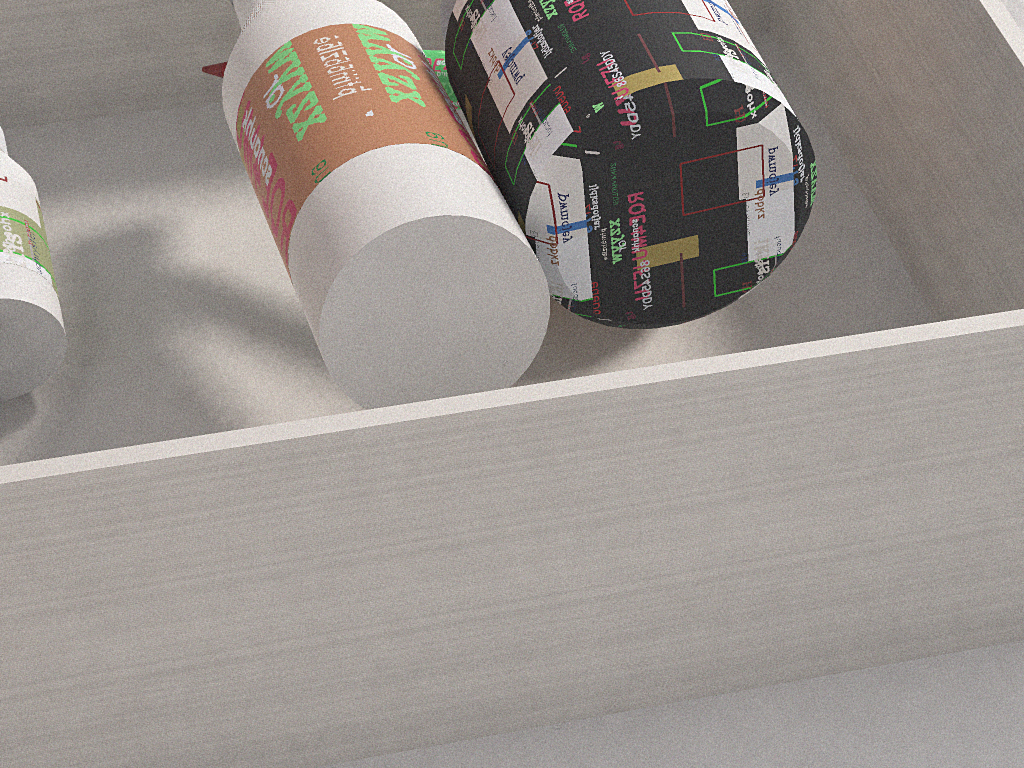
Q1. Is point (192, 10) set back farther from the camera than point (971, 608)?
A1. Yes.

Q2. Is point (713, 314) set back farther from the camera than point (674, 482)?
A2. Yes.

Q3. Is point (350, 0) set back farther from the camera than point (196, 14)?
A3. No.

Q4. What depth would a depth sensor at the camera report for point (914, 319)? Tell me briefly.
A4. Point (914, 319) sits about 95.0 centimetres away.

